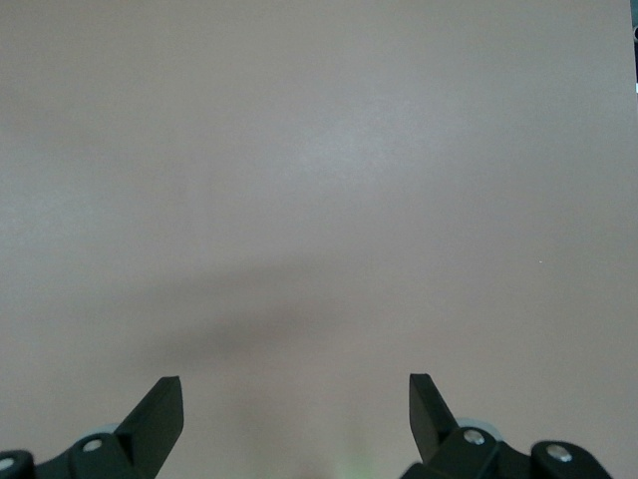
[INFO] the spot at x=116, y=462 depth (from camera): 92 mm
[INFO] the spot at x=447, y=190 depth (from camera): 631 mm
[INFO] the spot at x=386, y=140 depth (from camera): 623 mm
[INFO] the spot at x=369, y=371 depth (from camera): 653 mm
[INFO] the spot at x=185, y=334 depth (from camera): 639 mm
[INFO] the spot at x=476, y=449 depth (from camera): 98 mm
